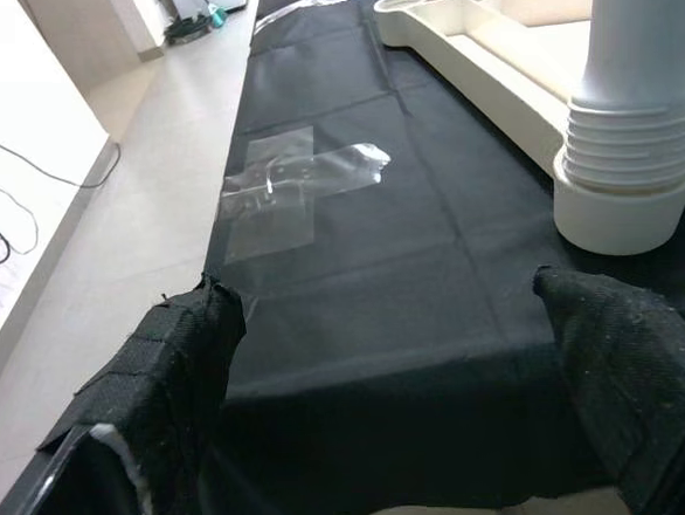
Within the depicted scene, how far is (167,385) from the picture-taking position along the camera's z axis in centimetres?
7.1

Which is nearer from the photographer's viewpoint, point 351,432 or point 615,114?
point 615,114

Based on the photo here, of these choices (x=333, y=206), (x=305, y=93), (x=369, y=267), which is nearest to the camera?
(x=369, y=267)

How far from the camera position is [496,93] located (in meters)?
0.313

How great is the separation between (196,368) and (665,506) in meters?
0.071

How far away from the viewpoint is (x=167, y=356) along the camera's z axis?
0.071 metres

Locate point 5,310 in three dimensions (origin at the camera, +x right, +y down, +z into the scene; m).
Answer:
(-0.984, 0.155, 1.424)

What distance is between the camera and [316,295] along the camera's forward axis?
0.825ft

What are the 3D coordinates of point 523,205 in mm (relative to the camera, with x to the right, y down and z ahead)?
(102, -29, 266)

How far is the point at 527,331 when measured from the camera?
0.672ft

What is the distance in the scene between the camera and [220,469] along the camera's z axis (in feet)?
0.720

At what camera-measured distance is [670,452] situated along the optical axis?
62 millimetres

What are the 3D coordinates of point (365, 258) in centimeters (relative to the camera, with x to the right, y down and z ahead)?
(1.3, 0.1, 26.4)

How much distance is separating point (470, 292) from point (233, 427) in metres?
0.126

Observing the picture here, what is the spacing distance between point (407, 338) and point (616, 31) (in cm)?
14.5

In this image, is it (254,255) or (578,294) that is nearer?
(578,294)

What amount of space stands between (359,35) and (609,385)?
531mm

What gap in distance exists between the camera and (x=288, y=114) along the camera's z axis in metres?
0.428

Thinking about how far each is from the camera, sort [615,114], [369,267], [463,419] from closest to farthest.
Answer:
[615,114] → [463,419] → [369,267]

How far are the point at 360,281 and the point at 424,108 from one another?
0.190m

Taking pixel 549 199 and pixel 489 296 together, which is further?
pixel 549 199

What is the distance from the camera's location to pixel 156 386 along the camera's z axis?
0.068 m

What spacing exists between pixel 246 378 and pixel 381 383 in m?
0.063
